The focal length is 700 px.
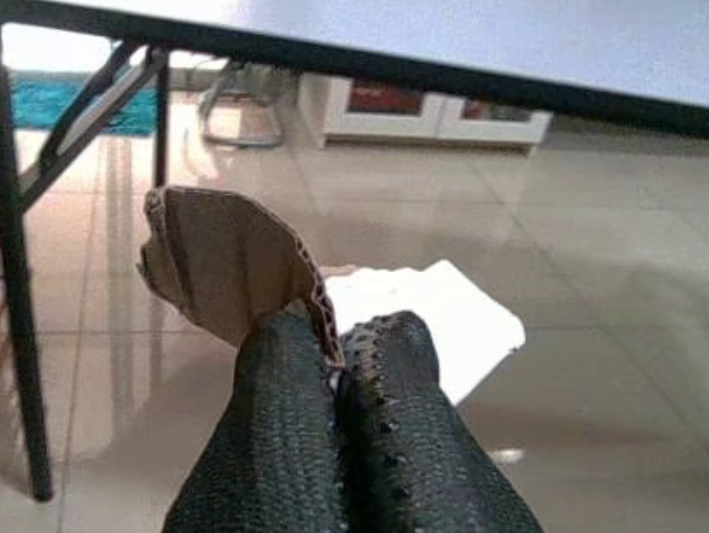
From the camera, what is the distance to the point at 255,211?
10.8 cm

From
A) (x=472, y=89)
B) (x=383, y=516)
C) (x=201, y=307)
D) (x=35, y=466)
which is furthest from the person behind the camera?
(x=35, y=466)

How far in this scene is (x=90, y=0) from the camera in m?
0.550

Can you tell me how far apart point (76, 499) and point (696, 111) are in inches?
33.64

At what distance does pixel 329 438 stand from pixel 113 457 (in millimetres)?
1019

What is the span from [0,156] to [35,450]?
15.88 inches

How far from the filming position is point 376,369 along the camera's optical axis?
0.079m

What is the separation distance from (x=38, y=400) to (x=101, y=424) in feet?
0.764

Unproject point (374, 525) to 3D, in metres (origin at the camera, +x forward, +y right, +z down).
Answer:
(0.060, 0.002, 0.022)

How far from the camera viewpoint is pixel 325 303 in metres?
0.098

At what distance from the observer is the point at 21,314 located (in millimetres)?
744

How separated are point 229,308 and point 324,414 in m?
0.055

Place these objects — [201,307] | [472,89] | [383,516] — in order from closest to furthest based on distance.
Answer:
[383,516] → [201,307] → [472,89]

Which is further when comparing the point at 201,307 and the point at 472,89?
the point at 472,89

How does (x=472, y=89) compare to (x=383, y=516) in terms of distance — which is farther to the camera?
(x=472, y=89)

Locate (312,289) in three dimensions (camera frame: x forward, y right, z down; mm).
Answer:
(98, -6, 3)

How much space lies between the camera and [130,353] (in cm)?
116.9

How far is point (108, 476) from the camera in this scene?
3.128ft

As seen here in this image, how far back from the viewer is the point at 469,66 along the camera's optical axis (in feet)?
1.814

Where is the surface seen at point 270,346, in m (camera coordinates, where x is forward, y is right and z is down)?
(0.078, -0.010, 0.009)

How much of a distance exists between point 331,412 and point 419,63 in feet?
1.690

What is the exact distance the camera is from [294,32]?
55.8 centimetres
